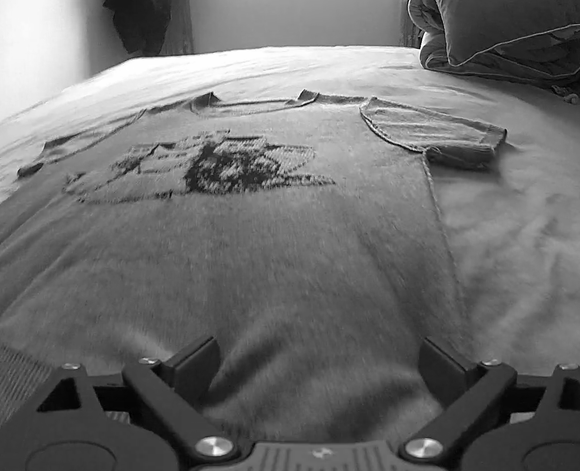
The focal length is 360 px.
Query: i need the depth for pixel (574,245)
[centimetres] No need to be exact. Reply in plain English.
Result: Seen from the camera, pixel (574,245) lies at a depth of 18 centimetres.
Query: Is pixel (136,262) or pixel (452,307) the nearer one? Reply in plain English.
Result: Pixel (136,262) and pixel (452,307) differ in depth, and the closer of them is pixel (452,307).
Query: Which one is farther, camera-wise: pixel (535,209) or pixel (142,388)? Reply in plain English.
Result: Of pixel (535,209) and pixel (142,388), the more distant from the viewpoint is pixel (535,209).
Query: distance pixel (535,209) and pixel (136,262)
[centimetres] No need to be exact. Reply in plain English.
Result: From pixel (535,209) to pixel (136,262) it is 28 centimetres.
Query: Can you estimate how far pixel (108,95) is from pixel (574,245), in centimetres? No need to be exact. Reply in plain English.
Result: Measured in 3D, the distance from pixel (574,245) to pixel (108,95) is 101 centimetres.
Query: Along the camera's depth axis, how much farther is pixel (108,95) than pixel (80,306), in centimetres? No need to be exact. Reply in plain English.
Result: The extra depth of pixel (108,95) over pixel (80,306) is 65 centimetres.
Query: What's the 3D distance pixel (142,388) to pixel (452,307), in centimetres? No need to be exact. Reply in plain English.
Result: Measured point to point, pixel (142,388) and pixel (452,307) are 14 centimetres apart.
